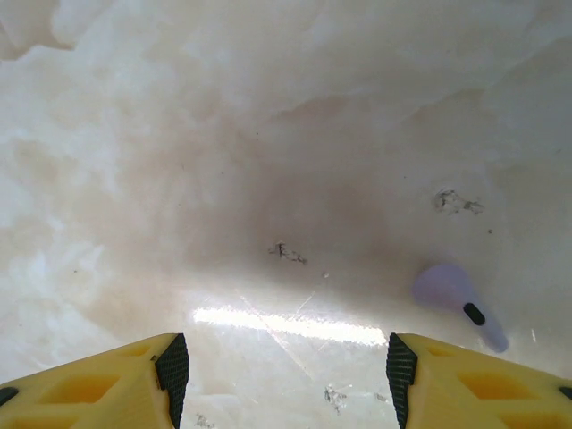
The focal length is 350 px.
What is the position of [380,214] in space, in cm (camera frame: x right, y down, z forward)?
(2.9, -0.1, 10.8)

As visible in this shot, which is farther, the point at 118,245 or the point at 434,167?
the point at 118,245

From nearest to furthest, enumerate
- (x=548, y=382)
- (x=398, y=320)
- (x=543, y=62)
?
(x=548, y=382)
(x=543, y=62)
(x=398, y=320)

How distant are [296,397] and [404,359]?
0.060 m

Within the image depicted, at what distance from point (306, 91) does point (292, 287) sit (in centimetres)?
6.3

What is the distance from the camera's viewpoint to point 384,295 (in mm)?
112

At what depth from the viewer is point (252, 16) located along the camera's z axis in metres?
0.106

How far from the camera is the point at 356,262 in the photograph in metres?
0.112

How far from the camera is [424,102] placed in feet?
0.324

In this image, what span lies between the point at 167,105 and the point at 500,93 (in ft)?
0.332

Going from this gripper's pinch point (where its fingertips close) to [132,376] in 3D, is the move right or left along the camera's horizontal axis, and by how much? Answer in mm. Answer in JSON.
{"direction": "left", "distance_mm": 30}

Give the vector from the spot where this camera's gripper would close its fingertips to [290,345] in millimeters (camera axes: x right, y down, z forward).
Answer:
(1, 9, 30)

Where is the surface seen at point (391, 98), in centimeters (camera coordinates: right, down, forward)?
(3.0, -3.4, 10.1)

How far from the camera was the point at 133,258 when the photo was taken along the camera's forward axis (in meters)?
0.134

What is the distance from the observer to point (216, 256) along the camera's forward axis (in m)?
0.125

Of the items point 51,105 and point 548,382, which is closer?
point 548,382

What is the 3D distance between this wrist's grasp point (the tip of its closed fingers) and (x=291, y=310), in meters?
0.028

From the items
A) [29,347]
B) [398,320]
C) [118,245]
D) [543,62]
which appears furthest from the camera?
[29,347]

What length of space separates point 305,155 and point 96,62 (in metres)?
0.082

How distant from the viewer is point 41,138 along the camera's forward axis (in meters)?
0.135

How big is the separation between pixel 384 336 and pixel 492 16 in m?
0.097

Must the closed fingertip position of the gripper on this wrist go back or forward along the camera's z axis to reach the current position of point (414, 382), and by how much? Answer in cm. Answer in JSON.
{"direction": "back", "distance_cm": 1.7}

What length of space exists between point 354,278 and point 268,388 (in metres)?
0.054

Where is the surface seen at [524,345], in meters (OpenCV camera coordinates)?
(0.071, 0.038, 0.104)

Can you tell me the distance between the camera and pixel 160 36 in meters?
0.115

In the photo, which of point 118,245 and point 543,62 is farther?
point 118,245

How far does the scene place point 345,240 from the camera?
0.112 metres
